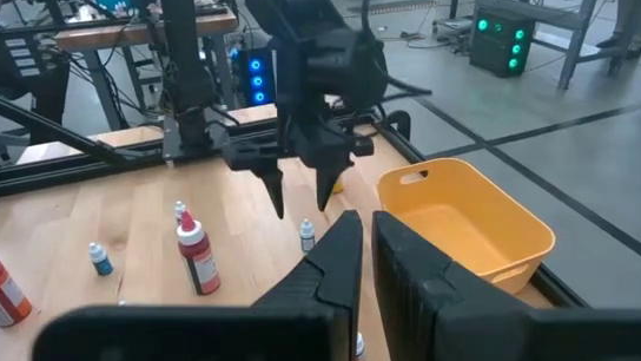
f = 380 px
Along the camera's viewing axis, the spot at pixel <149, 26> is 5.8 ft out.
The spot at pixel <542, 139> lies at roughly 7.9 ft from the camera.
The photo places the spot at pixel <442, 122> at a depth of 9.1 ft.
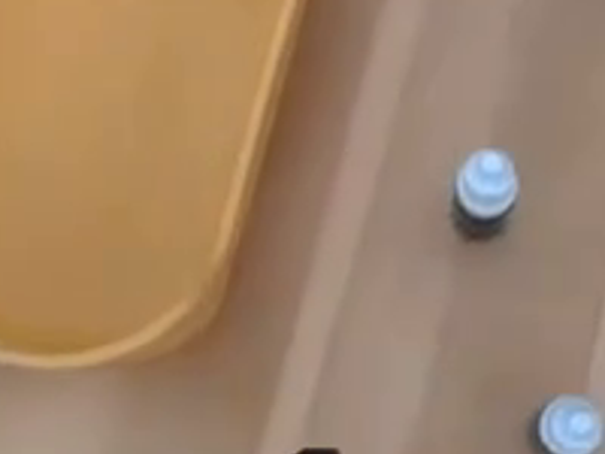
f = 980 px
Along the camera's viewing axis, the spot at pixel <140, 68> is 1.1 ft out.
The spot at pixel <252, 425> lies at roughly 1.0 ft from the camera.
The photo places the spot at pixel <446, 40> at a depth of 1.1 ft.
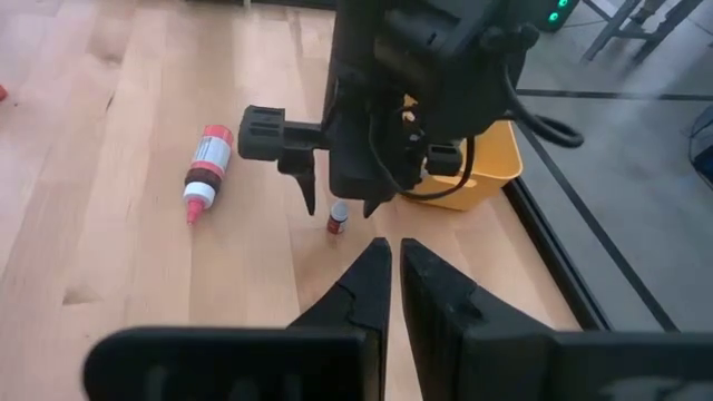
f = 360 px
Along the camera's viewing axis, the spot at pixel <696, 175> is 7.0 ft out.
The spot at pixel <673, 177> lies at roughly 6.8 ft from the camera.
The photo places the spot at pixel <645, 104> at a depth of 8.6 ft.
